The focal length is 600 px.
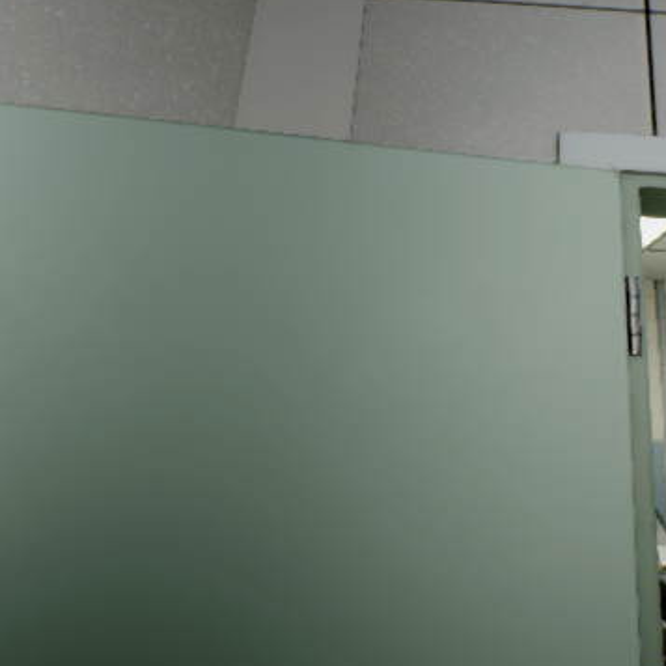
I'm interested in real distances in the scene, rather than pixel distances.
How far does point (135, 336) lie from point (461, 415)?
66 cm

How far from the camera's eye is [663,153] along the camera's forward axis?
1.35 metres

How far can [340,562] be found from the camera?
3.84 feet

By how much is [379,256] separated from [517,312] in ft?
1.04

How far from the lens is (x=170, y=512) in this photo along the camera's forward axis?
1.19 meters

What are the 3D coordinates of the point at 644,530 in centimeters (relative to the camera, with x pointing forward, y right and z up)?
(125, 66, -41)

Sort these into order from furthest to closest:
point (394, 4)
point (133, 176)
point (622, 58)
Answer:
1. point (394, 4)
2. point (622, 58)
3. point (133, 176)

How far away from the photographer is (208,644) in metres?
1.16

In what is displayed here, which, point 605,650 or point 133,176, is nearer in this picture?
point 605,650

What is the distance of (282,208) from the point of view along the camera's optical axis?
128 cm

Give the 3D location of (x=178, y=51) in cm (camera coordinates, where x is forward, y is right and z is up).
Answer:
(158, -42, 77)

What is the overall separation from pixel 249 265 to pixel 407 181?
389 mm

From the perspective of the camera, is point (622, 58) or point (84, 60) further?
point (84, 60)

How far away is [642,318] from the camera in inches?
51.8

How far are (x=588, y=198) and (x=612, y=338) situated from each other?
0.32 metres

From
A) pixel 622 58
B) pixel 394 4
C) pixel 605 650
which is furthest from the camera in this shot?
pixel 394 4

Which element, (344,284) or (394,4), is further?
(394,4)

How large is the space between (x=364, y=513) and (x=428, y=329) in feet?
1.22

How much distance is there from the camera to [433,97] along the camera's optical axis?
147 cm

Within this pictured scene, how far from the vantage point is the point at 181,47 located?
1586mm

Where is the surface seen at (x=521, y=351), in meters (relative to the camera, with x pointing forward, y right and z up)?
(1.22, 0.40, -0.03)

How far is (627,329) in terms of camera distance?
1287 mm

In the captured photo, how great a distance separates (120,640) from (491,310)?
893 millimetres
